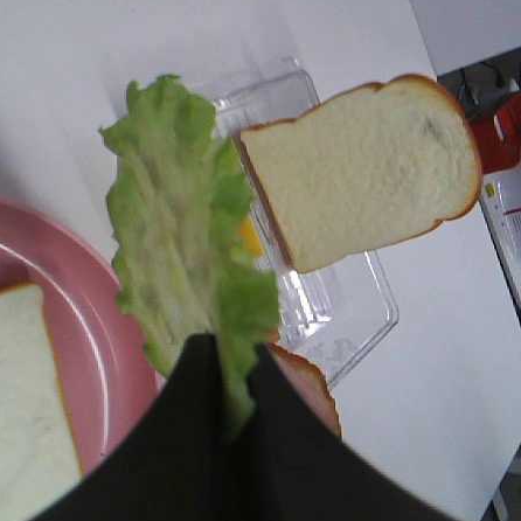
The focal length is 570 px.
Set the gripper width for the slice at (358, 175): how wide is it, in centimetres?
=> around 13 centimetres
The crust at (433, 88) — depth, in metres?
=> around 0.34 metres
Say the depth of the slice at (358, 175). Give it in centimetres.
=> around 36 centimetres
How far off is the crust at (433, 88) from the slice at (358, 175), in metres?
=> around 0.07 metres
